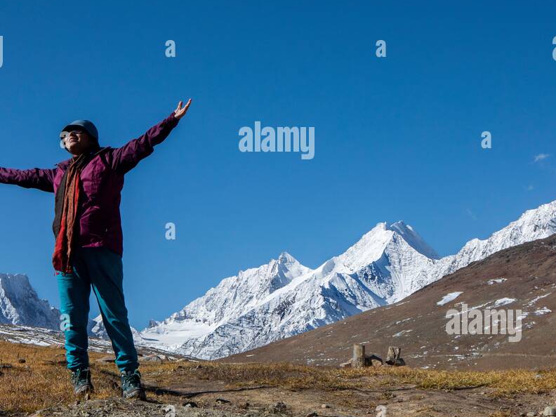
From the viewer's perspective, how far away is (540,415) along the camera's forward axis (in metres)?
10.2

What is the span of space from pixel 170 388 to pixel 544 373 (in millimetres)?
9583

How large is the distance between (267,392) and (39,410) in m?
4.49

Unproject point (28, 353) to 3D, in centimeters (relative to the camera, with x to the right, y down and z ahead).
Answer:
(-998, 578, 2712)

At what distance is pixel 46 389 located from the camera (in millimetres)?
11180

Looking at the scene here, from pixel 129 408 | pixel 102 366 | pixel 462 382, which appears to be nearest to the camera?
pixel 129 408

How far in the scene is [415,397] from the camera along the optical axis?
11851 mm

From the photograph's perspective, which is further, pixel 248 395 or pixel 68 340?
pixel 248 395

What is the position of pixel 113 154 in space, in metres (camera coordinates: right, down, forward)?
(-2.25, -0.74, 9.11)

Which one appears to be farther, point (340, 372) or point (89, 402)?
point (340, 372)

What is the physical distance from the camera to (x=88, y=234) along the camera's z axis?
29.2 feet

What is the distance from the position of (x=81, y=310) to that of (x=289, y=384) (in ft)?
19.7

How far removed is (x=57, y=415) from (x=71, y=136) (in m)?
3.72

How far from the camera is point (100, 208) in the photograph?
8.99 metres

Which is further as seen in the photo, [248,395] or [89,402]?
[248,395]

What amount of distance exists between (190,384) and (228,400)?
3735 millimetres

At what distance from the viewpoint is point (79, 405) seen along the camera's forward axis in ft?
27.3

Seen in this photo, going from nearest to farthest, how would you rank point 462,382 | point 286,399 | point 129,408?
point 129,408 → point 286,399 → point 462,382

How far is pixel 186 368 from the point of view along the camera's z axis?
1872 cm

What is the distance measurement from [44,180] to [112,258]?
1738 millimetres

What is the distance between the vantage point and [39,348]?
31.5 m

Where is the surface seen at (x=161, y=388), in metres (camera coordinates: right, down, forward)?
(-2.23, 3.42, 12.96)

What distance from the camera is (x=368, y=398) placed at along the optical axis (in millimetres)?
11874
